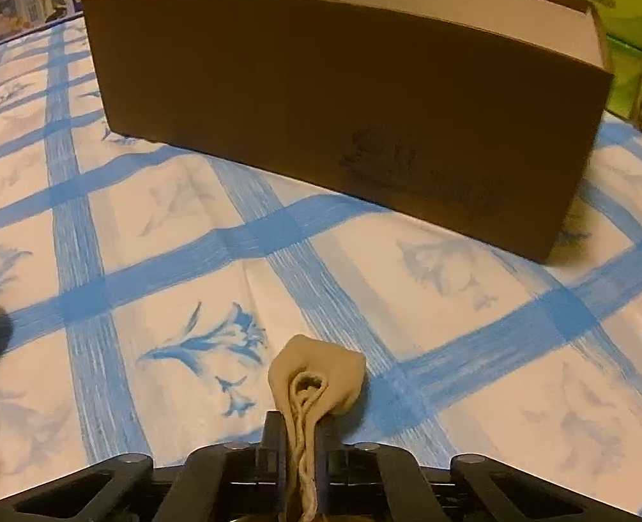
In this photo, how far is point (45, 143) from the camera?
35.4 centimetres

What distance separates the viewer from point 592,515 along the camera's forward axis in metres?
0.060

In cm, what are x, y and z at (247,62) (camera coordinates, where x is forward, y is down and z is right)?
(25.8, -11.5, -4.1)

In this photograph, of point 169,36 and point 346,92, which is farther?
point 169,36

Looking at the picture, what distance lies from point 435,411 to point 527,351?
58 mm

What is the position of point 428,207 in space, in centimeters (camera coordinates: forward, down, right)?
(26.4, -3.1, 6.0)

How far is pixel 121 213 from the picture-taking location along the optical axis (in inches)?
10.95

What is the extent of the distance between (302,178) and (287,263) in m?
0.073

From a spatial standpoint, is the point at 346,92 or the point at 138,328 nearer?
the point at 138,328

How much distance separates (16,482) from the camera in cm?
15.3

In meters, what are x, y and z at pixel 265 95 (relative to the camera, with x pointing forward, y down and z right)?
(0.268, -0.097, -0.031)

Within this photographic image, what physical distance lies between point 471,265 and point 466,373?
0.069m

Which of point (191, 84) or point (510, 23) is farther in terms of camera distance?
point (510, 23)

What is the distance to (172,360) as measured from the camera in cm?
20.2

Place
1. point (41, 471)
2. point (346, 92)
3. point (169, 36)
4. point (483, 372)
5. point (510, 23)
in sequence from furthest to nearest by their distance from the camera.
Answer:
point (510, 23) → point (169, 36) → point (346, 92) → point (483, 372) → point (41, 471)

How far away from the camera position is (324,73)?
0.790ft

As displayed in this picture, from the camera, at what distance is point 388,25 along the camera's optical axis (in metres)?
0.208

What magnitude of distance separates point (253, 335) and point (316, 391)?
0.075 metres

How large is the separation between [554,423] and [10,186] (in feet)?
1.258

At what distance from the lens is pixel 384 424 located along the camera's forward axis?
181 millimetres

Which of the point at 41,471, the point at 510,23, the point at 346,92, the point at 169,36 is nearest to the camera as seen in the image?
the point at 41,471

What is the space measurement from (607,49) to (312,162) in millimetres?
190

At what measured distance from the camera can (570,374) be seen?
197 mm
